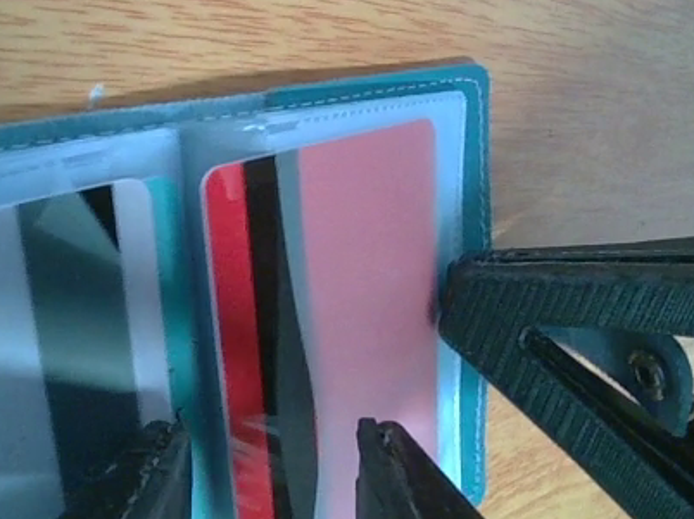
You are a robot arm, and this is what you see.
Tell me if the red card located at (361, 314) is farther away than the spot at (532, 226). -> No
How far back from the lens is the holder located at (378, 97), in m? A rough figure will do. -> Maybe 0.12m.
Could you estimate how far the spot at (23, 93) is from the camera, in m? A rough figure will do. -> Maybe 0.08m.
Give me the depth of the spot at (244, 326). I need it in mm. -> The spot at (244, 326) sits about 98mm away.
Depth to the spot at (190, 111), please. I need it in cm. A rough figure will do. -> Looks like 10cm.
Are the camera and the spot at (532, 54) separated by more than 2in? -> Yes
